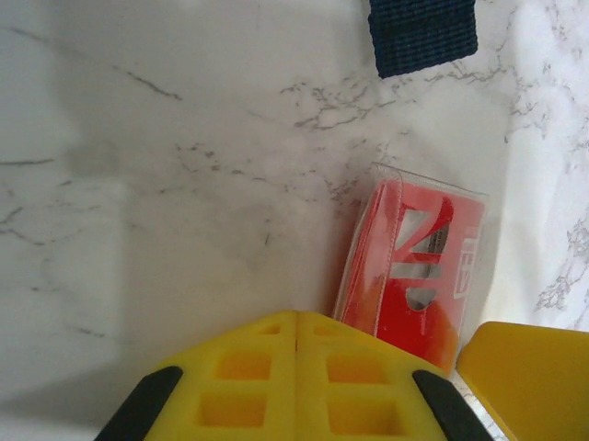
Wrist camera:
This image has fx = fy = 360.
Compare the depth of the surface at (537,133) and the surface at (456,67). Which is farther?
It would be the surface at (537,133).
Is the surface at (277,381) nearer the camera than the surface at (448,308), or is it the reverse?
The nearer one is the surface at (277,381).
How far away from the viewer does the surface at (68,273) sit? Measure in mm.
60 millimetres.
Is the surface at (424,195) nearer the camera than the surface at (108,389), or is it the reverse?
Closer: the surface at (108,389)
